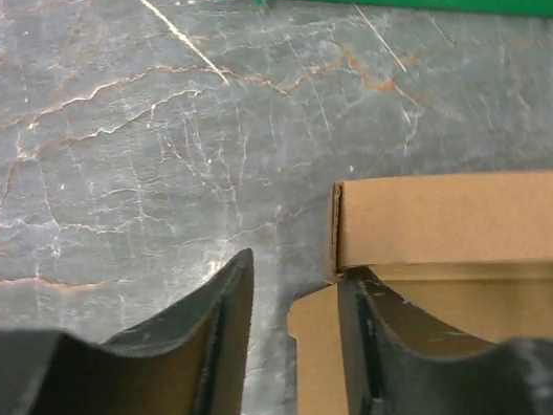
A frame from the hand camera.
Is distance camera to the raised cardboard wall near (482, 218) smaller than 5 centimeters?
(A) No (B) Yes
A
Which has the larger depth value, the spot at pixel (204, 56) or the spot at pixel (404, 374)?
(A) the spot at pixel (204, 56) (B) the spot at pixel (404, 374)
A
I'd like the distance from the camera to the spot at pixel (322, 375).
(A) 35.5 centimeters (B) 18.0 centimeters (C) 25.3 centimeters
B
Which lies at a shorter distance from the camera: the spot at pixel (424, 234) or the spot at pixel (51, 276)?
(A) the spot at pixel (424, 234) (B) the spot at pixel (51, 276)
A
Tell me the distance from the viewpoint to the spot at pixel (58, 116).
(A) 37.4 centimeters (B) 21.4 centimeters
B
